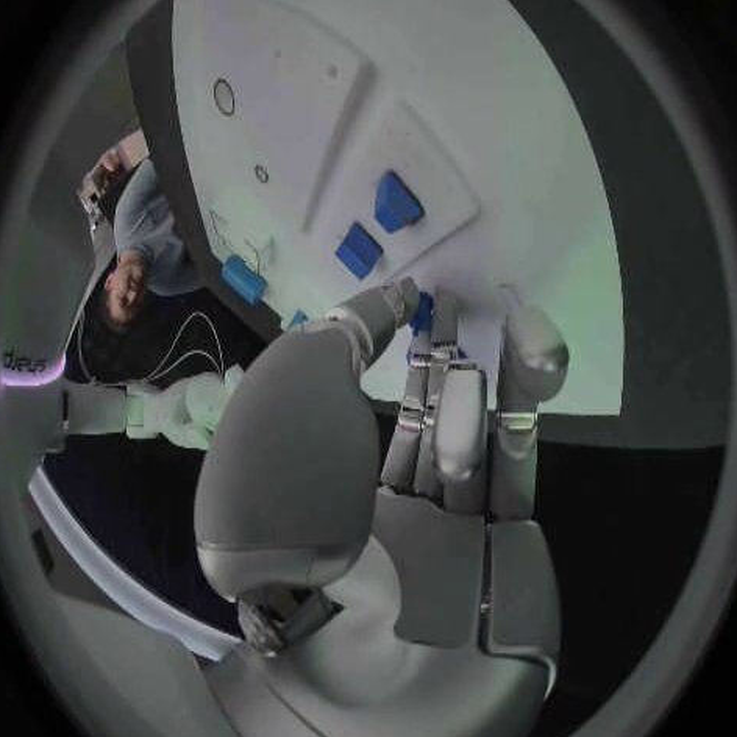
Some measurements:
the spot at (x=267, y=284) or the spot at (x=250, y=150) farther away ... spot at (x=267, y=284)
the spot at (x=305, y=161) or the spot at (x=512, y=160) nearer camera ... spot at (x=512, y=160)
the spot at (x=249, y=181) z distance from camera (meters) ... 0.121
